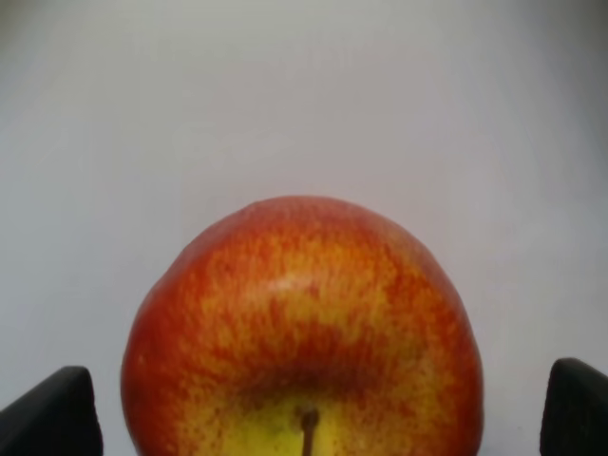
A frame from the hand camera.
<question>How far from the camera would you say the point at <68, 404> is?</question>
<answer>Maybe 10.4 cm.</answer>
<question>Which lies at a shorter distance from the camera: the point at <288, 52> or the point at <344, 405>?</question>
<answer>Looks like the point at <344, 405>.</answer>
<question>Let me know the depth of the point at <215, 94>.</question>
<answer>About 16.4 cm from the camera.</answer>
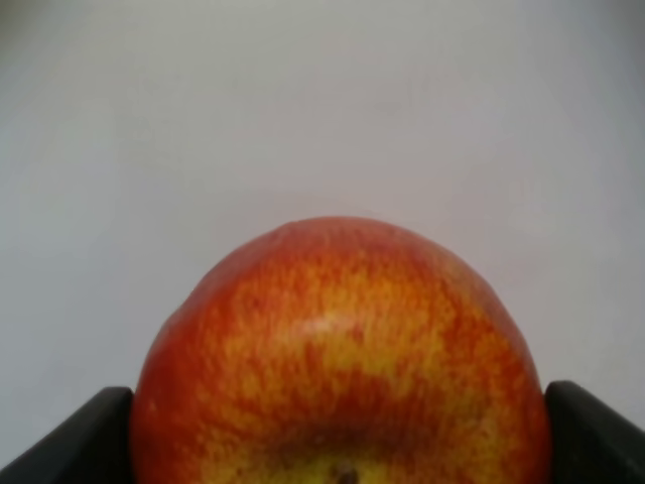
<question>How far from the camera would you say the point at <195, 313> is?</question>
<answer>Maybe 10.5 cm.</answer>
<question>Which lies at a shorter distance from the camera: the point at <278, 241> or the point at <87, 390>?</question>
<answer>Looks like the point at <278, 241>.</answer>
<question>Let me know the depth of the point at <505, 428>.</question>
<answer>About 9.9 cm from the camera.</answer>
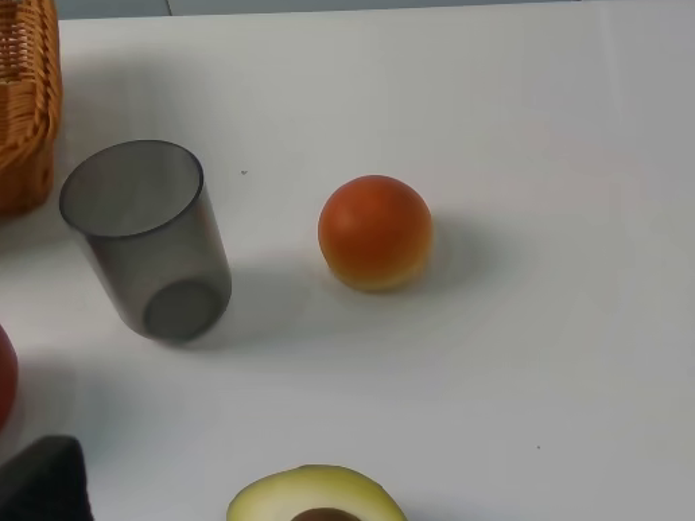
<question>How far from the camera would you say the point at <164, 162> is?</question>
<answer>Maybe 41.0 cm.</answer>
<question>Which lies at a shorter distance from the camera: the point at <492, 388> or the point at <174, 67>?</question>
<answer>Looks like the point at <492, 388>.</answer>
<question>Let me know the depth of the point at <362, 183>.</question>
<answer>About 44.9 cm from the camera.</answer>
